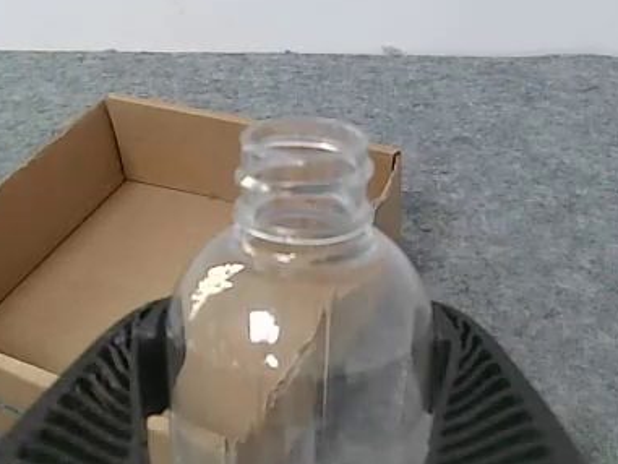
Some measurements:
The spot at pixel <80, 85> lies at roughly 56 centimeters from the camera.
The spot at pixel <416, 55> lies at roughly 51 centimeters from the camera.
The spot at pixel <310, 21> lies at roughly 55 centimeters from the camera.
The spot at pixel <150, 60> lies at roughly 57 centimeters from the camera.
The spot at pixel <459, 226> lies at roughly 38 centimeters from the camera.
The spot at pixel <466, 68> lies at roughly 49 centimeters from the camera.
